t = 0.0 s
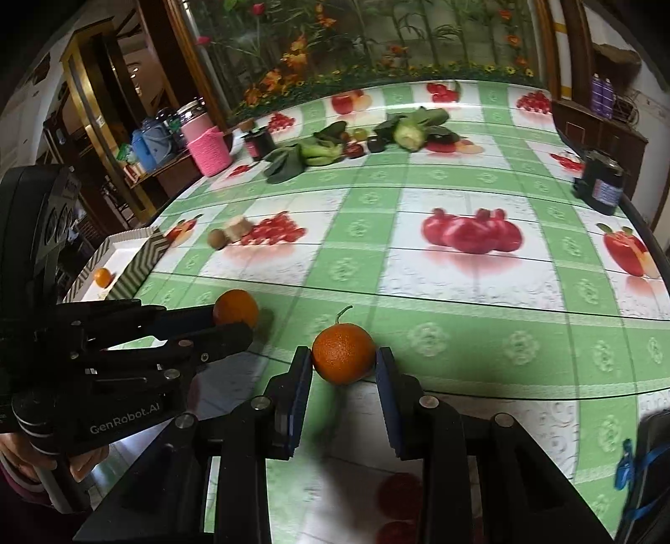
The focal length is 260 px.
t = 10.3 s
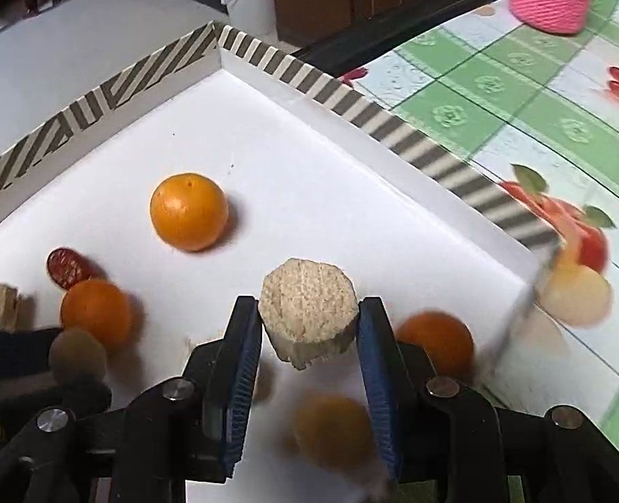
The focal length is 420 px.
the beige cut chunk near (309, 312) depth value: 11.6 cm
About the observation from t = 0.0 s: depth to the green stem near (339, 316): 17.1 cm
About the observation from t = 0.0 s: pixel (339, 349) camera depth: 11.3 cm
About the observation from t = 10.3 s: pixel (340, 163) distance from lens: 21.0 cm
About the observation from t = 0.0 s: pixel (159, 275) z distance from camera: 27.8 cm
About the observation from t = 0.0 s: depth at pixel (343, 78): 96.0 cm
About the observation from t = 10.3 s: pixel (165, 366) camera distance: 16.1 cm
